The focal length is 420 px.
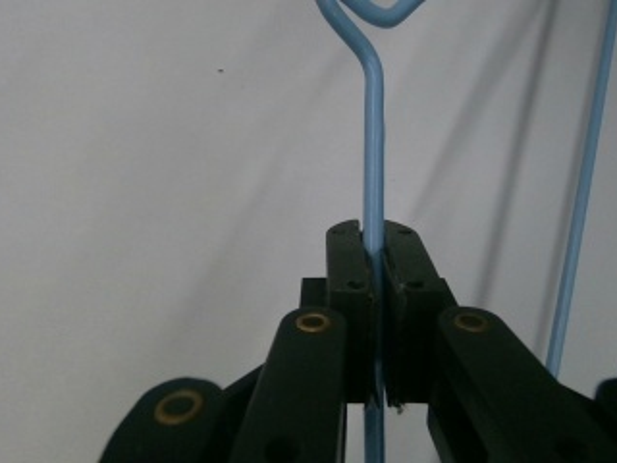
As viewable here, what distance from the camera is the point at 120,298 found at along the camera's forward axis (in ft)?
0.580

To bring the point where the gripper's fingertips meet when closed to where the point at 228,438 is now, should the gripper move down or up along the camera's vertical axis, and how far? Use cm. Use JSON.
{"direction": "down", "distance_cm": 2.2}

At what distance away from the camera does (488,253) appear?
0.551 ft

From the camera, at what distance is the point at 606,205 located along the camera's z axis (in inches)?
6.66

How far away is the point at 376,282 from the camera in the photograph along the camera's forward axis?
0.092m

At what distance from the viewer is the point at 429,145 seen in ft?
0.602

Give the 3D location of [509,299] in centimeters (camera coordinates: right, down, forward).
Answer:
(8.0, 2.7, 16.2)

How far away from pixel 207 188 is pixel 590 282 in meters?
0.164

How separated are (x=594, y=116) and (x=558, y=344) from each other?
0.103m

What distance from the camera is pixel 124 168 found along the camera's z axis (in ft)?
0.636

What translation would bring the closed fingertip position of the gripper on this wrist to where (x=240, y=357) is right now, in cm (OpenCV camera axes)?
(-4.1, 4.2, 5.3)

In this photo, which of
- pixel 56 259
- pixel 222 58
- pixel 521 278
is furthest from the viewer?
pixel 222 58

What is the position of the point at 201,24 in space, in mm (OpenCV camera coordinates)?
(-54, -105, 213)

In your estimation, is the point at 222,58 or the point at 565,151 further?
the point at 222,58

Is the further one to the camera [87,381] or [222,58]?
[222,58]

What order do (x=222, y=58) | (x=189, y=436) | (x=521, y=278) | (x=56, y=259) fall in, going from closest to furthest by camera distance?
(x=189, y=436) < (x=521, y=278) < (x=56, y=259) < (x=222, y=58)

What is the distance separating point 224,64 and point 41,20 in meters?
0.104

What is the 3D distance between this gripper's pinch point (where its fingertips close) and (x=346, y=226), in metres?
0.010

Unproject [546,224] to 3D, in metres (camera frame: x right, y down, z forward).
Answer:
(0.099, -0.003, 0.169)

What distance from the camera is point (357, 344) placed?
8.1 centimetres

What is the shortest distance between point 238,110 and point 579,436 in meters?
0.181

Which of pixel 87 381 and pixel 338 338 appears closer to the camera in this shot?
pixel 338 338

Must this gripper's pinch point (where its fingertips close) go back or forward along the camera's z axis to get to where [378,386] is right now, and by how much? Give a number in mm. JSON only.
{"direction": "back", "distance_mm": 25}

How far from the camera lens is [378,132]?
0.097 meters

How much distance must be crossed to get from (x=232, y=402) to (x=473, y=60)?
190mm

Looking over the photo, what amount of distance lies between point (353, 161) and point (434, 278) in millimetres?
111

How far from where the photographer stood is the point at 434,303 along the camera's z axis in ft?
0.257
